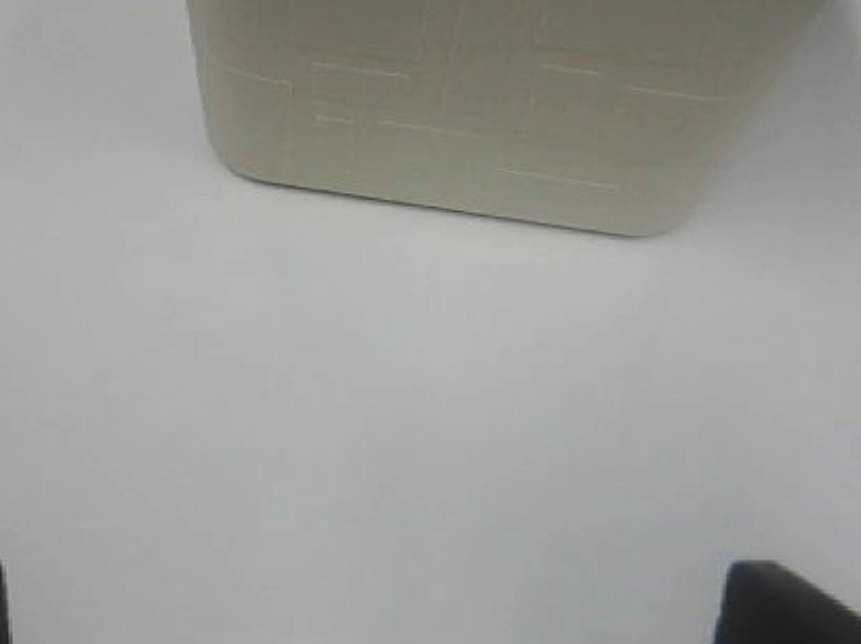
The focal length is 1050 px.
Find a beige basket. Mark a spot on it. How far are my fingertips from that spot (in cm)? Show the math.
Where the fingertips would meet: at (364, 635), depth ≈ 12.0 cm
Beige basket: at (531, 64), depth ≈ 37.6 cm
Ahead = object depth - fingertip depth = 37.6 - 12.0 = 25.6 cm
Right of the fingertips ≈ 6.0 cm
Down from the fingertips ≈ -13.7 cm
Distance = √(ahead² + right² + down²) = √(25.6² + 6.0² + (-13.7)²) = 29.6 cm
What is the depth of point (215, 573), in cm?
36.6
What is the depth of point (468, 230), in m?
0.460
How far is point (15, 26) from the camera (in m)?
0.503
